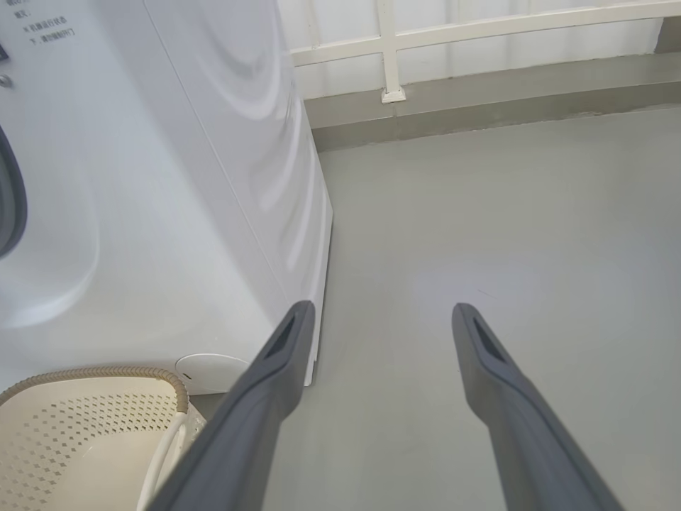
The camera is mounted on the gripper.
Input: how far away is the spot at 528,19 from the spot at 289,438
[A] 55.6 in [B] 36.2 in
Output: B
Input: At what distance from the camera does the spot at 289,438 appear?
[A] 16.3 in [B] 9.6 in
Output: A
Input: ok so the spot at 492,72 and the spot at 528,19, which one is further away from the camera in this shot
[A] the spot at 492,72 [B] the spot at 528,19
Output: A
